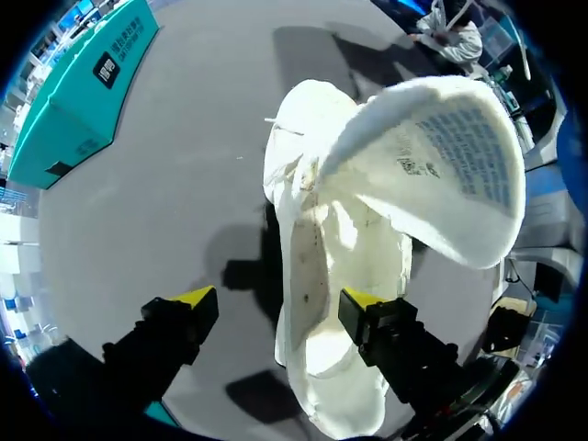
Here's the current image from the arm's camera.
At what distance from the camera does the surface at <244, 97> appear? approximately 193mm
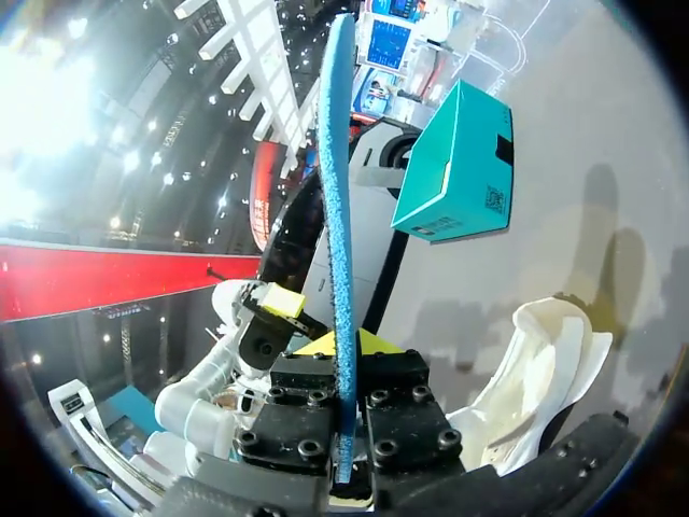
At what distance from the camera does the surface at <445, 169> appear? approximately 706mm
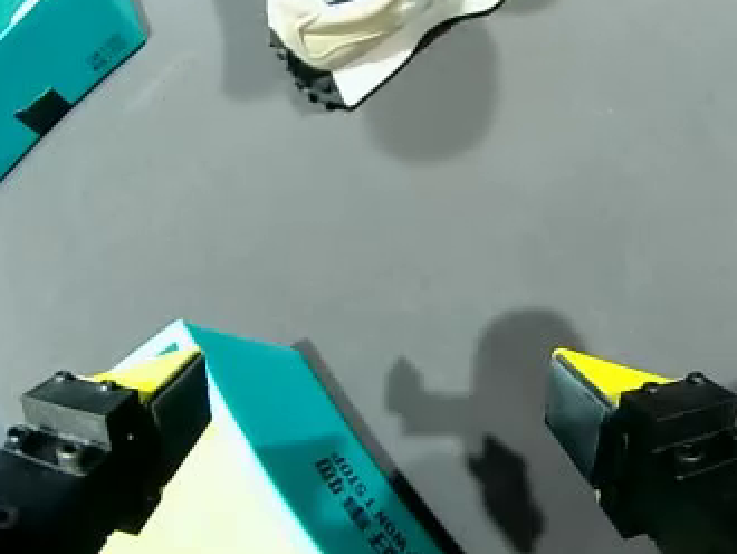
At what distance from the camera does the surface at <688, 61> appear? approximately 304mm
